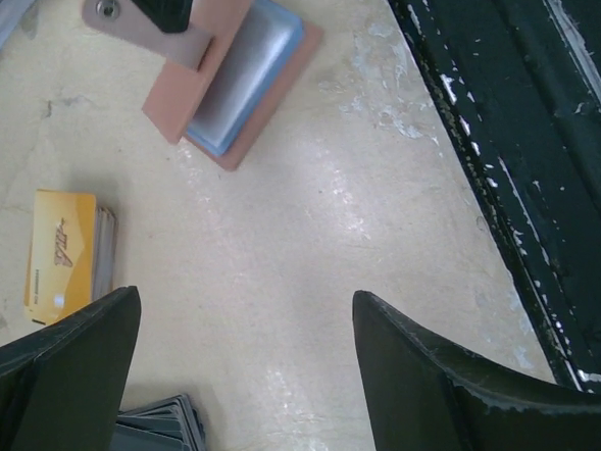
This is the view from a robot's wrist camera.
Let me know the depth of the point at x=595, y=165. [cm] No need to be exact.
Its depth is about 23 centimetres.

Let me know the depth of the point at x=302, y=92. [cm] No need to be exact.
Roughly 28 centimetres.

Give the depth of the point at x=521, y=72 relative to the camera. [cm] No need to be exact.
It's roughly 24 centimetres from the lens.

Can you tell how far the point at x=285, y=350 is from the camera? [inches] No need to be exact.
About 11 inches.

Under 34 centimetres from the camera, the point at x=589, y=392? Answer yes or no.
yes

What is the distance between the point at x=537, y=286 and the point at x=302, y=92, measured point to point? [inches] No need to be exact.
About 7 inches apart.

